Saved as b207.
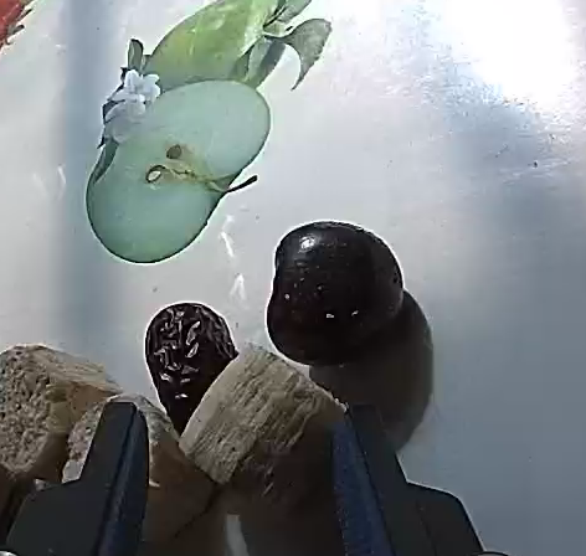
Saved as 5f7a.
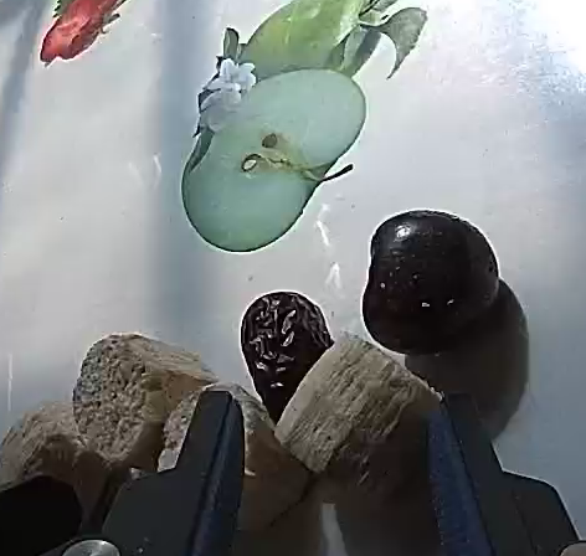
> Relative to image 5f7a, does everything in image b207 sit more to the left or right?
Left
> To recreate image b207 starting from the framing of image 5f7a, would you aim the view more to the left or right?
Right
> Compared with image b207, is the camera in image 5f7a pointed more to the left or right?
Left
